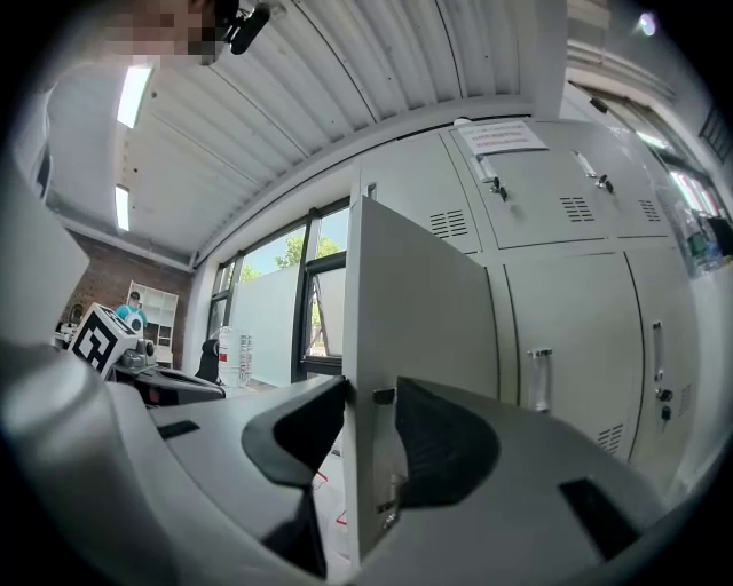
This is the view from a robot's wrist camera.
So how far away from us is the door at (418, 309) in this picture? Roughly 13.4 cm.
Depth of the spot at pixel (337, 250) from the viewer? 148.9 cm from the camera.
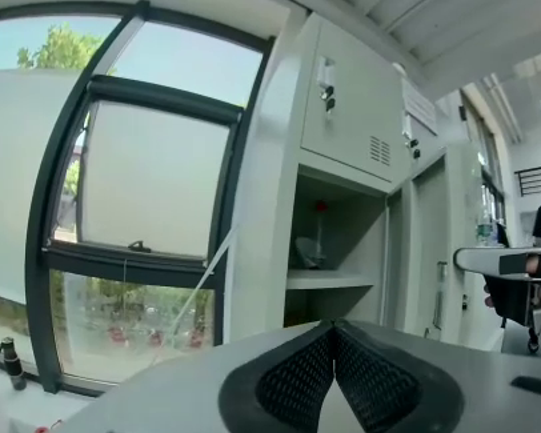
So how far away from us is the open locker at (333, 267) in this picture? Roughly 60.5 cm.
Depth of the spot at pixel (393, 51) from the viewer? 105.7 cm from the camera.
